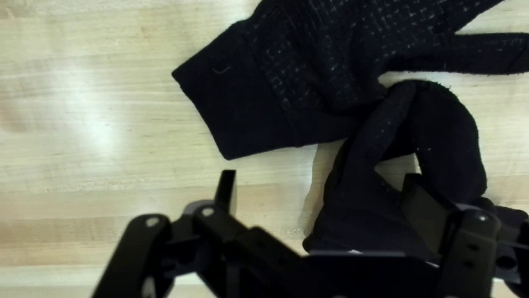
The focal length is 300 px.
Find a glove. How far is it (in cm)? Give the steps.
Pixel: (282, 87)
Opposite edges: (183, 90), (504, 33)
Apparent size = sqrt((504 - 183)^2 + (90 - 33)^2) = 326 px
True size ≈ 18.8 cm
Depth = focal length * true size / apparent size = 300 * 18.8 / 326 = 17.3 cm
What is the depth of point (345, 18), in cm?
16.0
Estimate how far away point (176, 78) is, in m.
0.189
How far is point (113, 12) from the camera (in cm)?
19.1
